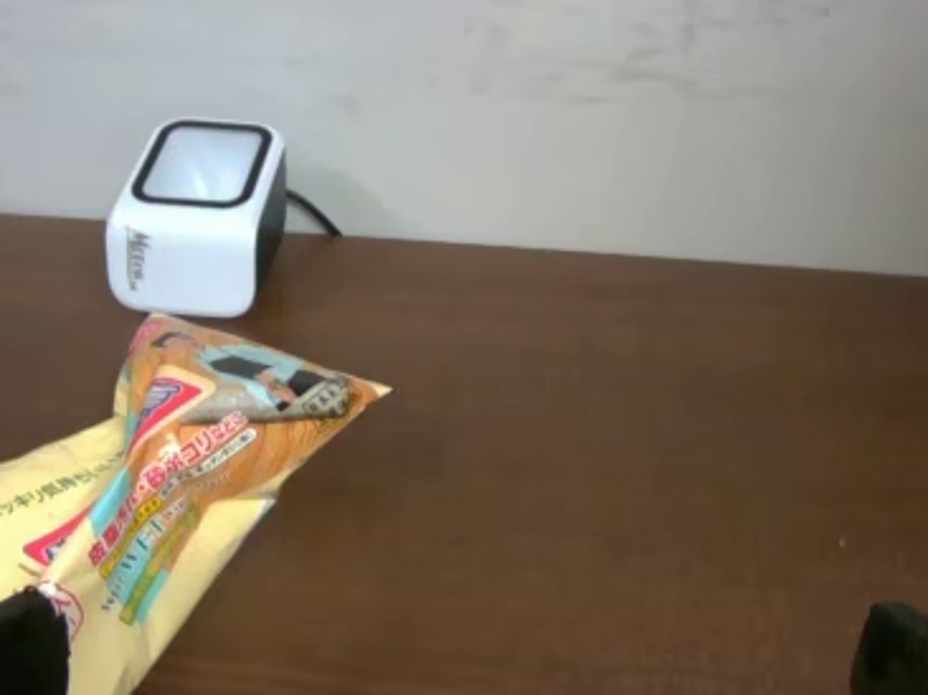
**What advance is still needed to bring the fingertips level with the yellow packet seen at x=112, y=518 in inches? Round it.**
~6 in

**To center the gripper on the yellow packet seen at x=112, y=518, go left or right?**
left

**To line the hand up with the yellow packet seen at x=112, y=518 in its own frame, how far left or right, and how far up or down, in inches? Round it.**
5 in to the left, 4 in down

